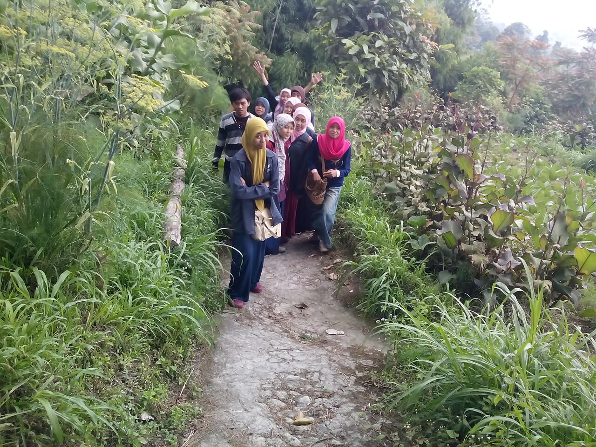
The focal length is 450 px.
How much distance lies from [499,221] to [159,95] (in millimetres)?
2825

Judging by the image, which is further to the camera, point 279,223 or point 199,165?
point 199,165

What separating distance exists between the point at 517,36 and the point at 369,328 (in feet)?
46.6

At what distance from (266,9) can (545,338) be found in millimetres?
9357

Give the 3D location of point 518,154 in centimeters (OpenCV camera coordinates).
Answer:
(449, -141, 910)

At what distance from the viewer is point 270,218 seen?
3.98m

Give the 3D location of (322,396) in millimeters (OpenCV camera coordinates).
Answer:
(157, 1089, 2807)

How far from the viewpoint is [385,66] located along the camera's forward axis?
9492mm

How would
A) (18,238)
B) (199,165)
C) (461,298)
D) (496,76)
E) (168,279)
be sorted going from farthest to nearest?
(496,76) → (199,165) → (461,298) → (168,279) → (18,238)

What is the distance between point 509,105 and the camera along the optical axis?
41.8 ft

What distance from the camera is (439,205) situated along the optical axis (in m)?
4.38

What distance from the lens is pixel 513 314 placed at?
7.93ft

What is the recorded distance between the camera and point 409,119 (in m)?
6.70

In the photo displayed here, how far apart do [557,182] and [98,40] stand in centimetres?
672

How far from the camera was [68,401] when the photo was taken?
1.95 meters

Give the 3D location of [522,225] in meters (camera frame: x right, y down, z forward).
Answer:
(1.90, 0.02, 3.79)

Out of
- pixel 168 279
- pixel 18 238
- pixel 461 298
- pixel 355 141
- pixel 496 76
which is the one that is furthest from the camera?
pixel 496 76

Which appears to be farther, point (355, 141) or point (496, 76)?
point (496, 76)

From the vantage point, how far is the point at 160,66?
14.2 ft

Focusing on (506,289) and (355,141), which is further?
(355,141)

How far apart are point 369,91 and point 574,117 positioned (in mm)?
7538

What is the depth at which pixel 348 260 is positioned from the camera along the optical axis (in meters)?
4.65

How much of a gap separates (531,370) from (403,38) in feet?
30.7
